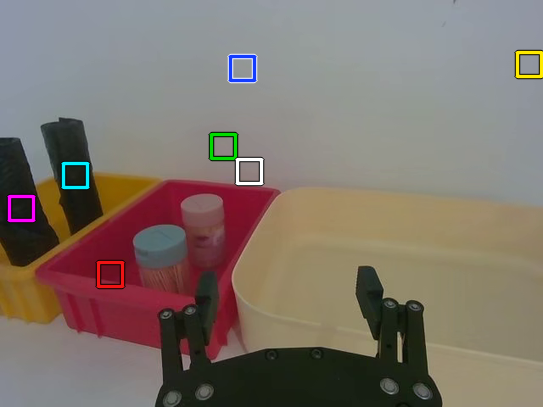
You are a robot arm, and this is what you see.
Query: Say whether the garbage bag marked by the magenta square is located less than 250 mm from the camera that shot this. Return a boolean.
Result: False
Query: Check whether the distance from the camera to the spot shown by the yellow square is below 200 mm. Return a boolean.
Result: False
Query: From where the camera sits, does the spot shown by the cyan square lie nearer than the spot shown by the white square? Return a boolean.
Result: True
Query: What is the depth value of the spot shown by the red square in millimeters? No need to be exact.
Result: 383 mm.
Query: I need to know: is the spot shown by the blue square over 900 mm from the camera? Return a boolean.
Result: False
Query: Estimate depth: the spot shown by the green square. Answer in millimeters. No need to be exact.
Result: 510 mm.
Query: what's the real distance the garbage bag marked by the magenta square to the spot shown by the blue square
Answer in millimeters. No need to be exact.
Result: 312 mm.
